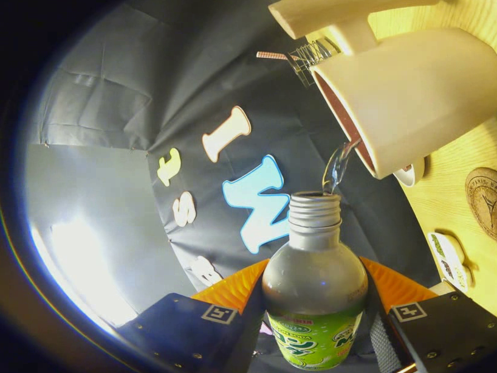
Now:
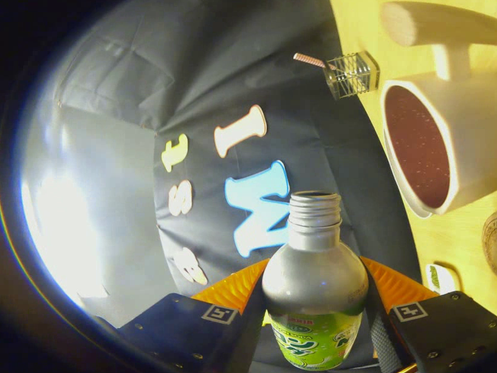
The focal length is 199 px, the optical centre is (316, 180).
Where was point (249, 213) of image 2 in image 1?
[250, 210]
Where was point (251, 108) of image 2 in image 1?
[232, 110]
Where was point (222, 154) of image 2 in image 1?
[214, 159]
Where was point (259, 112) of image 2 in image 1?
[240, 112]
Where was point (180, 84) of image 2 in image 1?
[159, 100]
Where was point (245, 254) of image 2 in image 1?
[255, 251]
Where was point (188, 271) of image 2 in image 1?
[206, 278]
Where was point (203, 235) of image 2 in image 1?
[213, 240]
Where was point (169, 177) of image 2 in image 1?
[169, 192]
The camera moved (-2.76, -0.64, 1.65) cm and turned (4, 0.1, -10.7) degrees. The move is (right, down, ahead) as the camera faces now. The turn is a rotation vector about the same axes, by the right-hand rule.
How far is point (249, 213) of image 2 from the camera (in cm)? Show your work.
Same point in image 1: (250, 210)
Lens distortion: too large to triangulate
Depth ≈ 73.8 cm
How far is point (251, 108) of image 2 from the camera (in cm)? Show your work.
Same point in image 1: (232, 110)
Lens distortion: too large to triangulate
Depth ≈ 86.2 cm
